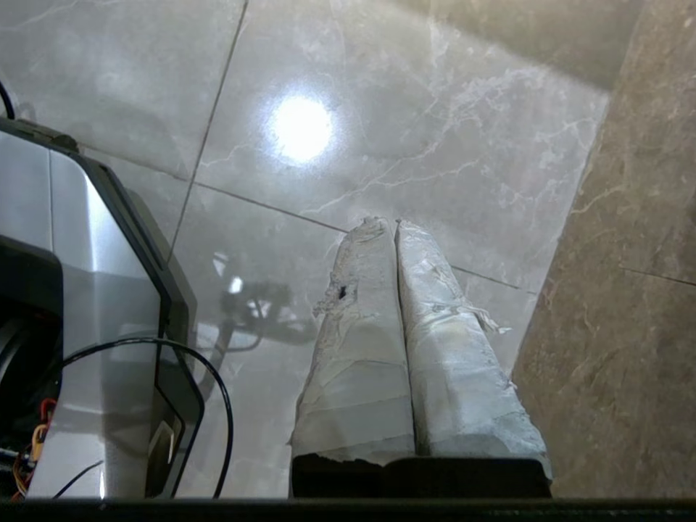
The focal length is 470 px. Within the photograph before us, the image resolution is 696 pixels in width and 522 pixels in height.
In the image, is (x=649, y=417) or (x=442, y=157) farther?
(x=442, y=157)

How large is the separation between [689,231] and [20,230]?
69.9 centimetres

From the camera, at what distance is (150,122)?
2.082ft

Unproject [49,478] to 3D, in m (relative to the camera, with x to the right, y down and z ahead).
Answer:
(-0.290, 0.211, 0.450)

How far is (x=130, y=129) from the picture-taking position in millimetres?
635

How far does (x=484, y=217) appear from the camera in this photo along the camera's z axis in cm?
73.4

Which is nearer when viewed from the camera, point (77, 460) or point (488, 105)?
point (77, 460)

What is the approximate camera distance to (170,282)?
1.663ft

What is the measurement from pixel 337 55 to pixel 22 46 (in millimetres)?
403

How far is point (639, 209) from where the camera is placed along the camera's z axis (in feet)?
2.022

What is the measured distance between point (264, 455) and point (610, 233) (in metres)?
0.624

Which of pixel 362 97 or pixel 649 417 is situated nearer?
pixel 649 417

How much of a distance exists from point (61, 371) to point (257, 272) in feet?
0.990

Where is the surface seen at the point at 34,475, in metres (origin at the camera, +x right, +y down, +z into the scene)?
(-0.304, 0.208, 0.449)

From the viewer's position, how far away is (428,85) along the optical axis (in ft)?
2.279

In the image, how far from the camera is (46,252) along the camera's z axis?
1.402ft

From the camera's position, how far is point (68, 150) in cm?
42.5

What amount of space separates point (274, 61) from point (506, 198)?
0.405m

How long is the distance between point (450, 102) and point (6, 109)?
23.52 inches

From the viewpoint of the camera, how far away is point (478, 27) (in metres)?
0.694

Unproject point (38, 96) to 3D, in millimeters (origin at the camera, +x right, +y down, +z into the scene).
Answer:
(-398, -213, 598)
